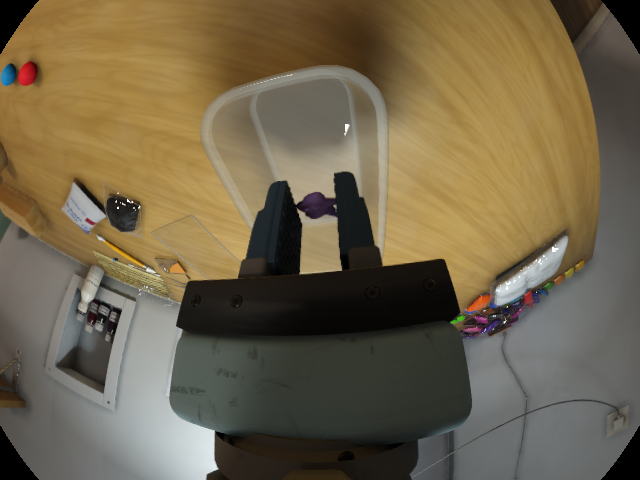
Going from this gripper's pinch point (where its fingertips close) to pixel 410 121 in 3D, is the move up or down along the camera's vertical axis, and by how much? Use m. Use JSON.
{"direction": "up", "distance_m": 0.064}

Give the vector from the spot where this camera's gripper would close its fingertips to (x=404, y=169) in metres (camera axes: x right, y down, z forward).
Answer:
(0.074, -0.037, 0.044)

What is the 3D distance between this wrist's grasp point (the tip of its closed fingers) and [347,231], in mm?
49

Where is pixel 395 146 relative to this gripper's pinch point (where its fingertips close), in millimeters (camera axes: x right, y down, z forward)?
(61, -50, 27)

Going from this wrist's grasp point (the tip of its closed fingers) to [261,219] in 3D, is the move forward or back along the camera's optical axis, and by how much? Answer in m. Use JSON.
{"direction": "back", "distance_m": 0.030}

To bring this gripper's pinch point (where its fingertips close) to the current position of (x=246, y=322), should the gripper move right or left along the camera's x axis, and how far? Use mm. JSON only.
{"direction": "left", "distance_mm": 20}

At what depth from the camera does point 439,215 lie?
0.706 ft

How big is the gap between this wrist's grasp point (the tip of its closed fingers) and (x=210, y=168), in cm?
11.0

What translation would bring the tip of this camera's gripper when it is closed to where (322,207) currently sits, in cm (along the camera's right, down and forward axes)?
(0.4, 0.4, -0.6)

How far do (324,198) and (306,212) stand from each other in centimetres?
1.3

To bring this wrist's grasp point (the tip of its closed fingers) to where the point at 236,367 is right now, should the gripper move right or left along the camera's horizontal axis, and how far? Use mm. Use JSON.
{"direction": "left", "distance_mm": 22}

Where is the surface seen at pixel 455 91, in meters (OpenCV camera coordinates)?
(0.097, -0.106, 0.113)

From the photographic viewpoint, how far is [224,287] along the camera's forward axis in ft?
0.236

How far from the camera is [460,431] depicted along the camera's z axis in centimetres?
51.2

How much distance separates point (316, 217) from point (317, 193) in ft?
0.049

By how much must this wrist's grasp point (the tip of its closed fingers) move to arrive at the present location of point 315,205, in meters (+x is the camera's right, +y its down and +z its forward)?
(0.000, 0.004, -0.007)

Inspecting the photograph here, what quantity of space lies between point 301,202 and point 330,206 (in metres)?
0.017

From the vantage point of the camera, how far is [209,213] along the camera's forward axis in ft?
0.710

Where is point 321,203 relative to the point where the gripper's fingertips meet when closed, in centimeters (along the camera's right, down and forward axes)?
(0.3, 0.2, -0.6)

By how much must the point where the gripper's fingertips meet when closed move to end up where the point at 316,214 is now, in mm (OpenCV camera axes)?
(0, 8, -2)
